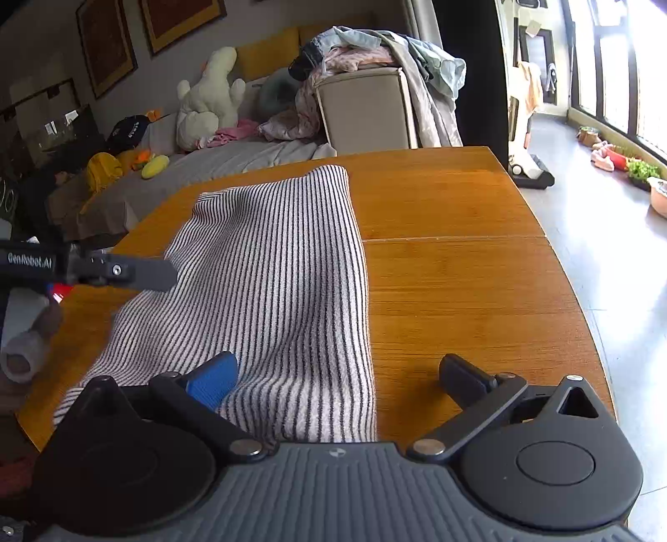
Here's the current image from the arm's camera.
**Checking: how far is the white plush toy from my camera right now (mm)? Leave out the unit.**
1302

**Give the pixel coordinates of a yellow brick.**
No yellow brick visible.

